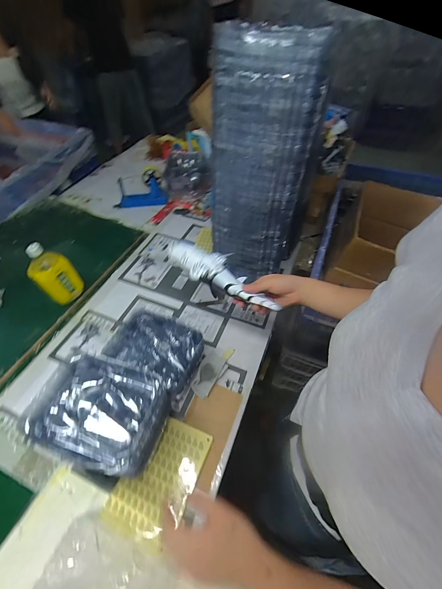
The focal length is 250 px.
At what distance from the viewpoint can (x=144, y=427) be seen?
1.489 ft

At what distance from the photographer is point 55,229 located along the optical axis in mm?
991

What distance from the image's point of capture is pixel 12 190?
1.037m

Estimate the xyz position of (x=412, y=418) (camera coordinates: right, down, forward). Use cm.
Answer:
(13.5, 8.7, 18.0)

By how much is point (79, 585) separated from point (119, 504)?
10.7 centimetres

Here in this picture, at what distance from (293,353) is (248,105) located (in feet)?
2.772

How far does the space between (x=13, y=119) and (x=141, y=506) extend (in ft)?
6.167

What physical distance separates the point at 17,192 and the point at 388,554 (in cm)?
142.6

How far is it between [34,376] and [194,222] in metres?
0.753

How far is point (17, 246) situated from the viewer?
93.8 cm

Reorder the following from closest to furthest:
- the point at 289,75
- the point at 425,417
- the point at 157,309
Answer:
the point at 425,417 < the point at 289,75 < the point at 157,309

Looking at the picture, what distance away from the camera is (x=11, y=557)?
1.488 ft

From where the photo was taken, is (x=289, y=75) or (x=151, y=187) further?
(x=151, y=187)

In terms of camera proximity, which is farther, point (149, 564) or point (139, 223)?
point (139, 223)

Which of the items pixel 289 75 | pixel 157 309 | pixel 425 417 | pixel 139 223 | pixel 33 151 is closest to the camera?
pixel 425 417

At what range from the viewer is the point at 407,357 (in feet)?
0.660

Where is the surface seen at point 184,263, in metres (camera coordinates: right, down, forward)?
(-0.081, -0.069, 0.562)

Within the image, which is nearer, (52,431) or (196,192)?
(52,431)

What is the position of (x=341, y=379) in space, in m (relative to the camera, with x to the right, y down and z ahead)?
(0.120, 0.085, 0.255)

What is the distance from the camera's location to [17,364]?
0.684 meters

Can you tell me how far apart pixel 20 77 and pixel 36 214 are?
862mm

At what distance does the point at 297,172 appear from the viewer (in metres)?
0.523

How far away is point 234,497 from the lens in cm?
69.1
